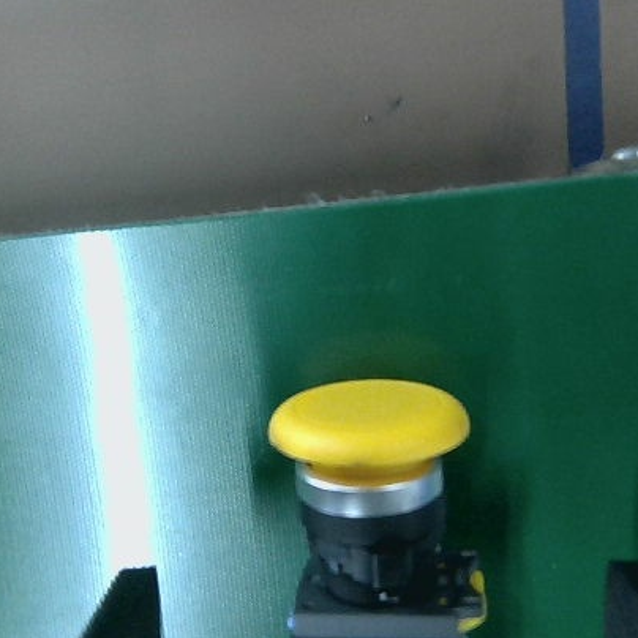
<question>what's the in-plane offset to the yellow button at (364, 427) from the tool tip's line
Measure in inches. Answer in JSON. Use signs: + is right and down.</question>
<answer>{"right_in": -0.1, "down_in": -1.5}</answer>
<question>I'd like the distance from the camera to the yellow button at (364, 427). Measure in inches. Answer in JSON.</question>
<answer>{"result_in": 5.7}</answer>
